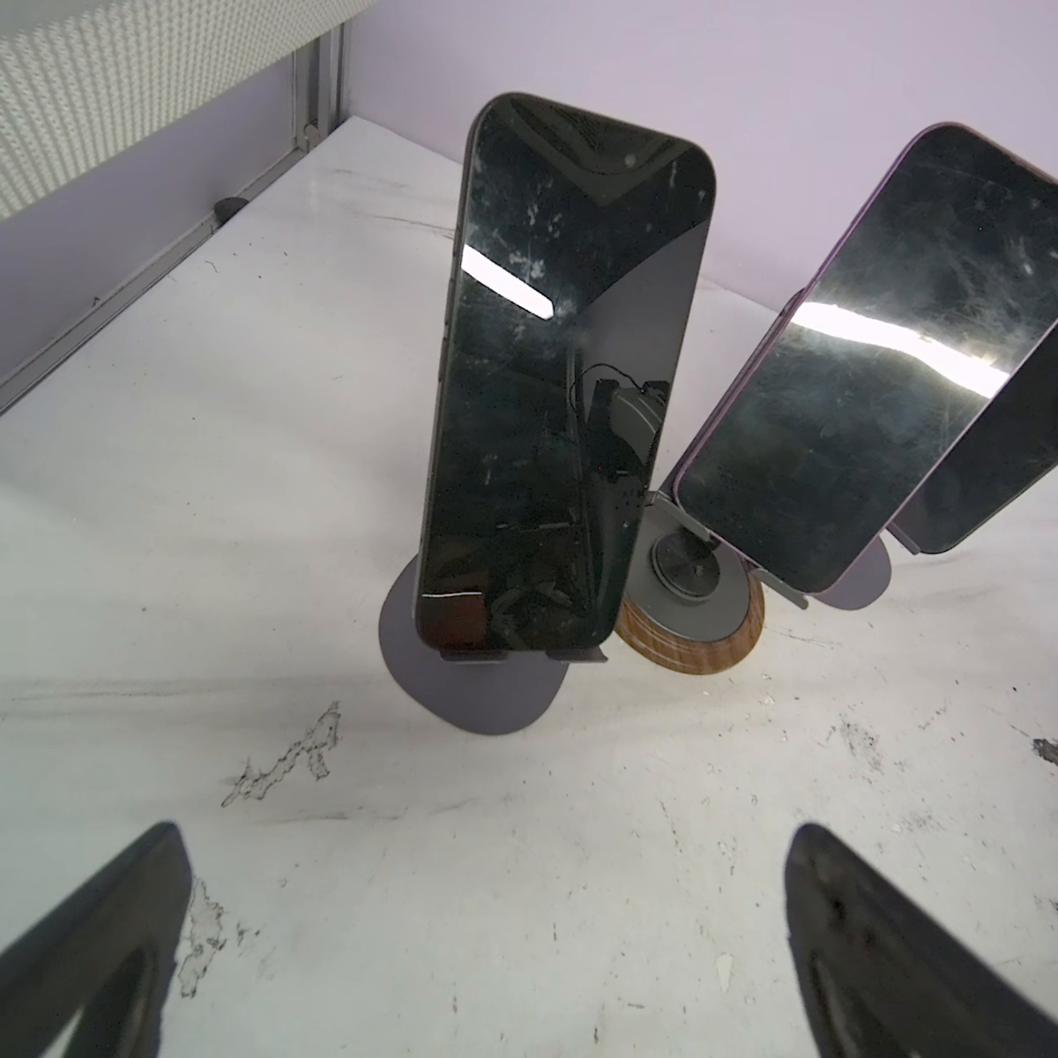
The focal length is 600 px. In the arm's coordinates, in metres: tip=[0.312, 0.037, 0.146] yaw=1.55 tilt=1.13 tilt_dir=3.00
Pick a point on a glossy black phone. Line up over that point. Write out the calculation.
Glossy black phone: at (587, 196)
Spot straight below the gripper: (387, 939)
Offset right in the picture ≈ 0.019 m
Offset up in the picture ≈ 0.141 m
Picture right, in the arm's axes = (cos(yaw), sin(yaw)) = (cos(1.55), sin(1.55)) = (0.021, 1.000)
Picture up, in the arm's axes = (-sin(yaw), cos(yaw)) = (-1.000, 0.021)
Move = offset right × picture right + offset up × picture up = 0.019 × (0.021, 1.000) + 0.141 × (-1.000, 0.021) = (-0.141, 0.022) m
New position = tip + move = (0.312, 0.037) + (-0.141, 0.022) = (0.171, 0.059) m
Distance to move = √((-0.141)² + 0.022²) = 0.143 m
Lined up to begin with (within 0.02 m)? 0.143 ≥ 0.02, so no
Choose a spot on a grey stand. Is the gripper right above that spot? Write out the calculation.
Grey stand: at (493, 699)
Spot straight below the gripper: (387, 939)
Offset right in the picture ≈ 0.035 m
Offset up in the picture ≈ 0.078 m
Picture right, in the arm's axes = (cos(yaw), sin(yaw)) = (cos(1.55), sin(1.55)) = (0.021, 1.000)
Picture up, in the arm's axes = (-sin(yaw), cos(yaw)) = (-1.000, 0.021)
Move = offset right × picture right + offset up × picture up = 0.035 × (0.021, 1.000) + 0.078 × (-1.000, 0.021) = (-0.077, 0.037) m
New position = tip + move = (0.312, 0.037) + (-0.077, 0.037) = (0.235, 0.074) m
Distance to move = √((-0.077)² + 0.037²) = 0.085 m
Lined up (within 0.02 m)? 0.085 ≥ 0.02, so no
